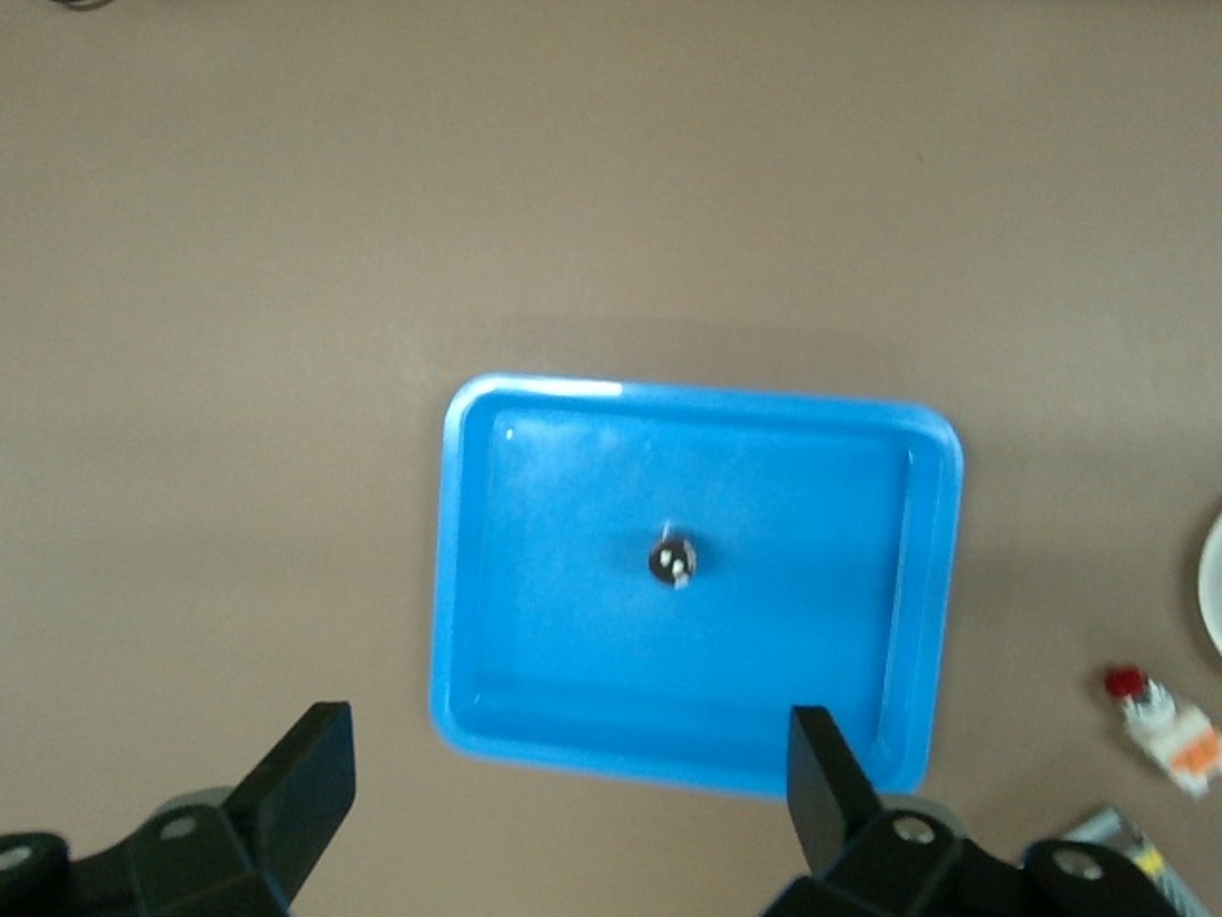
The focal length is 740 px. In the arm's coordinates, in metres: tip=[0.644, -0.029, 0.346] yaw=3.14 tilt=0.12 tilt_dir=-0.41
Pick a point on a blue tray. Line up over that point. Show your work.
Blue tray: pixel (812, 505)
Where the gripper would land: (655, 545)
Gap right in the picture ≈ 0.103 m
Gap up in the picture ≈ 0.019 m
Picture right, in the arm's axes = (cos(yaw), sin(yaw)) = (cos(3.14), sin(3.14)) = (-1.000, 0.002)
Picture up, in the arm's axes = (-sin(yaw), cos(yaw)) = (-0.002, -1.000)
Move = gap right * picture right + gap up * picture up = 0.103 * (-1.000, 0.002) + 0.019 * (-0.002, -1.000) = (-0.103, -0.019) m
Target = tip + move = (0.644, -0.029) + (-0.103, -0.019) = (0.541, -0.048) m
Distance to move = sqrt((-0.103)^2 + (-0.019)^2) = 0.105 m
Lined up to begin with (within 0.02 m)? 0.105 >= 0.02, so no
